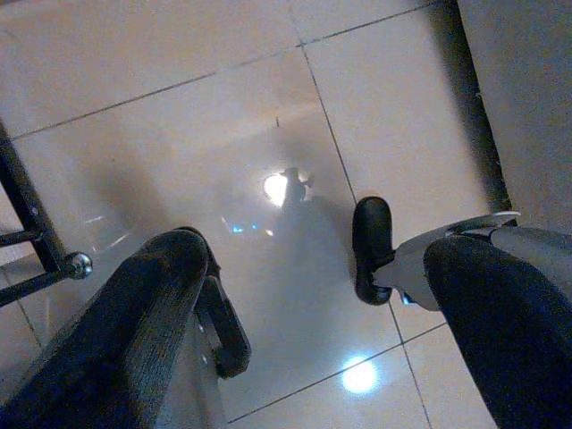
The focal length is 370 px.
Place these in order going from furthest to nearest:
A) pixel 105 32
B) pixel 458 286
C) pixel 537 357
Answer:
pixel 105 32 → pixel 458 286 → pixel 537 357

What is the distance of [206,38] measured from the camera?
57.6cm

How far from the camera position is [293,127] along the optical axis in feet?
2.01

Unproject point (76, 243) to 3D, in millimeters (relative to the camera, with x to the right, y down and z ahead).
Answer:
(-335, 44, 580)

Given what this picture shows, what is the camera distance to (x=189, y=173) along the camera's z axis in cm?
60.0

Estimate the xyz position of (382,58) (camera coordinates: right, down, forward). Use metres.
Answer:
(0.158, -0.263, 0.614)

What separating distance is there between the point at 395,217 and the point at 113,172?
477 millimetres

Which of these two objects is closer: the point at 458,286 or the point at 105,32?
the point at 458,286

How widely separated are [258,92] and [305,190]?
7.03 inches

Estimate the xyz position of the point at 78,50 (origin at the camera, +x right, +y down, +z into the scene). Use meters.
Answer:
(-0.316, -0.248, 0.551)

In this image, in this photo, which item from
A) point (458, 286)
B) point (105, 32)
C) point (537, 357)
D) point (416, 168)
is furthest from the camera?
point (416, 168)

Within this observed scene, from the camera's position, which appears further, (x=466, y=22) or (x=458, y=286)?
(x=466, y=22)

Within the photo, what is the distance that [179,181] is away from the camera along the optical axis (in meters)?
0.60

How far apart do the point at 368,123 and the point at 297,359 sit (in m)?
0.44

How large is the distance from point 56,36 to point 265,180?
377 millimetres

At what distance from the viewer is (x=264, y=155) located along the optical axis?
2.014 ft

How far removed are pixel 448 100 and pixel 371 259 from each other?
308mm

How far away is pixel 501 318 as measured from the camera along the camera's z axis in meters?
0.07

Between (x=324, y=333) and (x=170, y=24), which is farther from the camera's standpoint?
(x=324, y=333)

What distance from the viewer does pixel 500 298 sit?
73 millimetres

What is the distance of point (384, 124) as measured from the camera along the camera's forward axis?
62.9 centimetres

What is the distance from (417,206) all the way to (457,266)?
1.961 ft

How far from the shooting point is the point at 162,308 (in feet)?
0.24
